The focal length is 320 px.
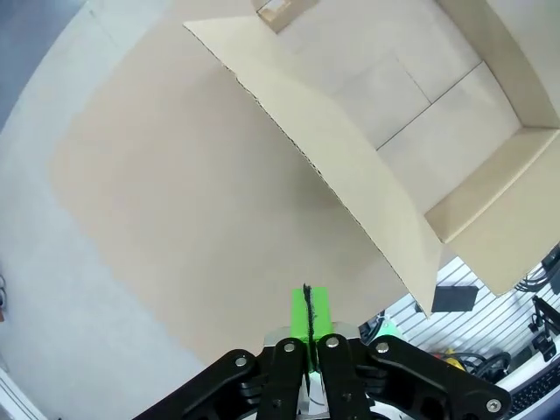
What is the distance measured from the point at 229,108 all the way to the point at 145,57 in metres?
0.169

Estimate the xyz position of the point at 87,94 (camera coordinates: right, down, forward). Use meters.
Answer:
(-0.366, -0.230, 0.499)

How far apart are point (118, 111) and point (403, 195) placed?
44.6cm

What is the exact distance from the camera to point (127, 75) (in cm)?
44.1

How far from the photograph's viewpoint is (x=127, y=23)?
45.0cm

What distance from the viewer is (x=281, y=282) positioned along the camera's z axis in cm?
50.0

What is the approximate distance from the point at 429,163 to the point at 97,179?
0.542m

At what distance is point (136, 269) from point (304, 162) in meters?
0.350

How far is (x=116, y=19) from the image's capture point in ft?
1.476

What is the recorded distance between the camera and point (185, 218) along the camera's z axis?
490mm

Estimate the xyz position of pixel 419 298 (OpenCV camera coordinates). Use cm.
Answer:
(12.7, 7.7, 26.0)

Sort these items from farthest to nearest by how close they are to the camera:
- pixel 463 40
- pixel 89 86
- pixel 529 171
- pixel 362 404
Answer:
pixel 89 86
pixel 463 40
pixel 529 171
pixel 362 404

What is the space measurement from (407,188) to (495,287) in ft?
0.723

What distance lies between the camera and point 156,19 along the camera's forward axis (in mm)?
413

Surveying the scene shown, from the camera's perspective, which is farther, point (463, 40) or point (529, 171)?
point (463, 40)

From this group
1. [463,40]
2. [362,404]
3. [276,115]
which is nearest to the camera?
[362,404]

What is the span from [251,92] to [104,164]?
37.4 centimetres

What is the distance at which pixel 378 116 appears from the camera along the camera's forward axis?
1.379 feet

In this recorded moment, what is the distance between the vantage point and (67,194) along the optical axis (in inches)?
20.00

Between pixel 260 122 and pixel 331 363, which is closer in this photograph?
pixel 331 363

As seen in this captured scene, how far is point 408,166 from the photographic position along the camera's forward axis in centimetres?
43.2

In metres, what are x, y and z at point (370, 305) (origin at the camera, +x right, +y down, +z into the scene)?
(0.152, 0.152, 0.494)

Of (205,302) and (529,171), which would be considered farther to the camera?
(205,302)
